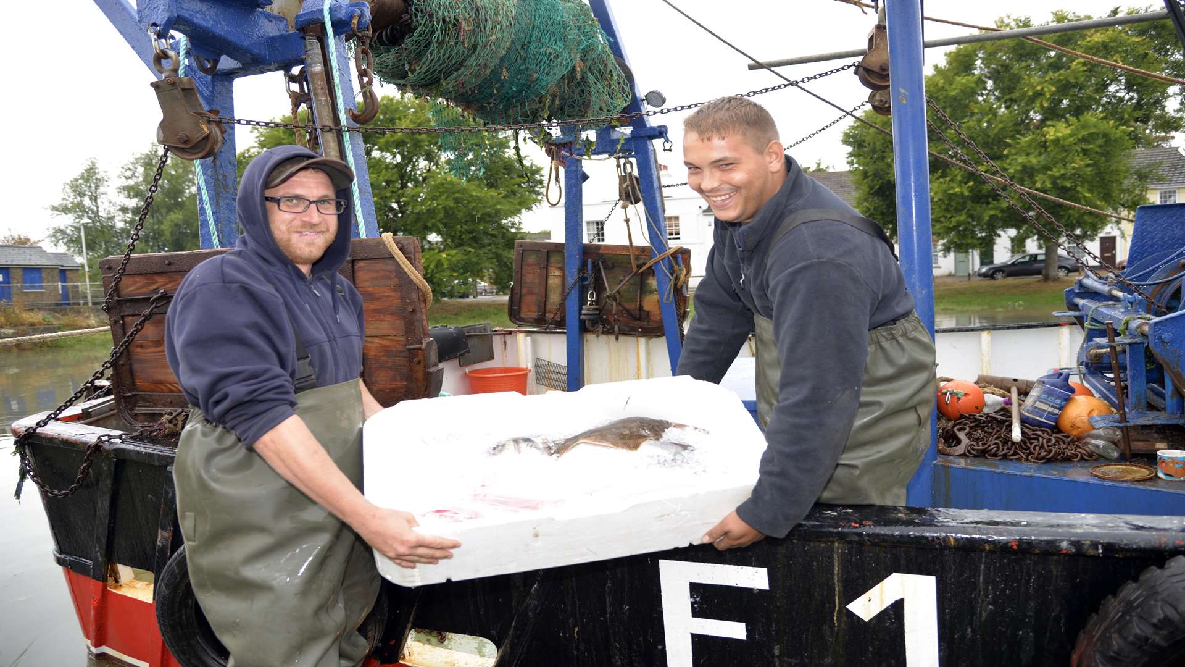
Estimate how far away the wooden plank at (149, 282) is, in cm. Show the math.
Edge pixels: (119, 284), (181, 282)
True span ≈ 31.3 cm
Span in pixels = sqrt((181 - 119)^2 + (284 - 282)^2) = 62 px
Focal length ≈ 740 px
Depth = focal length * true span / span in pixels = 740 * 31.3 / 62 = 373.6 cm
